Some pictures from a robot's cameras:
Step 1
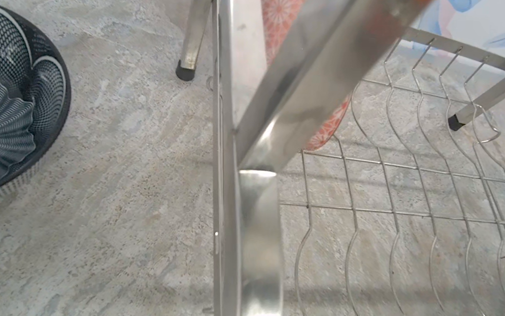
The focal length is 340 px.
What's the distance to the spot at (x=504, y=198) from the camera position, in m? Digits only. 0.372
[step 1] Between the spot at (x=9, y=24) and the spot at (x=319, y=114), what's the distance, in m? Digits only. 0.204
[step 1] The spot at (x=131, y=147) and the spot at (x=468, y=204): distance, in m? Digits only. 0.330
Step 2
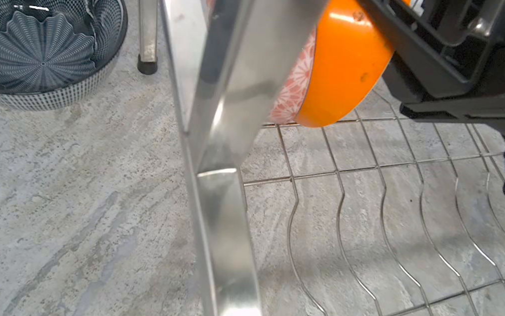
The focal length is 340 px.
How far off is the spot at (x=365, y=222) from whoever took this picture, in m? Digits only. 0.275
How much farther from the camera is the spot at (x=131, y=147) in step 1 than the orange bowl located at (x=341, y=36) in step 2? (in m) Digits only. 0.088
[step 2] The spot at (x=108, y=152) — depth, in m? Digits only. 0.237
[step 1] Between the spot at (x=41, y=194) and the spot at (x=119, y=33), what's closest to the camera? spot at (x=41, y=194)
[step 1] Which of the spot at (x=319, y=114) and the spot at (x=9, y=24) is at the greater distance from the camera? spot at (x=9, y=24)
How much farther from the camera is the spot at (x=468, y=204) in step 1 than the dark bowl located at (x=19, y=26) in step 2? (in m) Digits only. 0.111
